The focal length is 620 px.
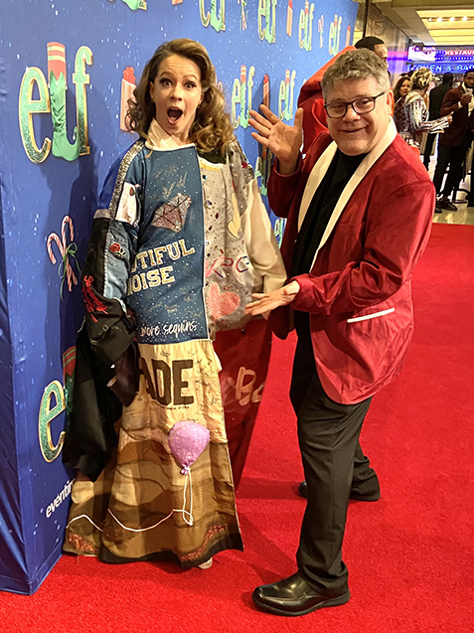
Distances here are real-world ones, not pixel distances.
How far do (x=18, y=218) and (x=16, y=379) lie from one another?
0.45 metres

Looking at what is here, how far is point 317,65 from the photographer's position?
5.45 metres

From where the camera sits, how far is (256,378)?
2275 mm

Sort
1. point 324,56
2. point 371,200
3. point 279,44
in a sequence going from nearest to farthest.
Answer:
point 371,200
point 279,44
point 324,56

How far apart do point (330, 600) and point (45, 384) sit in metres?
1.12

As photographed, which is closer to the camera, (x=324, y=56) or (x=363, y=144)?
(x=363, y=144)

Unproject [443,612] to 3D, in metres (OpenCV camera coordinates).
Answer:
(0.65, 0.94, 1.95)

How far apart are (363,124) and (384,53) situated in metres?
2.88

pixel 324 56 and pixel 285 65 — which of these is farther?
pixel 324 56

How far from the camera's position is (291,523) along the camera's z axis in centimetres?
236

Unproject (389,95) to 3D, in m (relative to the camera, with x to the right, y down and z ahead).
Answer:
(0.42, -0.61, 1.70)

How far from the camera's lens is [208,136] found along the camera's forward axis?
188 centimetres

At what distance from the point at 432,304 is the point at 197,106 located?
3489mm

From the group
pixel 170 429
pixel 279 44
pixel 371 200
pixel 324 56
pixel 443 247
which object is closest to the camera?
pixel 371 200

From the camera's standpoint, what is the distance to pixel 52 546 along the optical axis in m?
2.05

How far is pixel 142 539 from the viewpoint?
2.12 metres

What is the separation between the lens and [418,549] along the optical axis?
223 centimetres

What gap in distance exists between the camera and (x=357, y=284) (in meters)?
1.65

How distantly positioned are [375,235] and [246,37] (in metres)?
2.41

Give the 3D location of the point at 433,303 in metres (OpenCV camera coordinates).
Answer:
(1.56, -0.10, 4.90)

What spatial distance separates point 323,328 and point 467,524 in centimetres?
112

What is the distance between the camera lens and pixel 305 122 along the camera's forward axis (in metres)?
3.15

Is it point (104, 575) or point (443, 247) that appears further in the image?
point (443, 247)
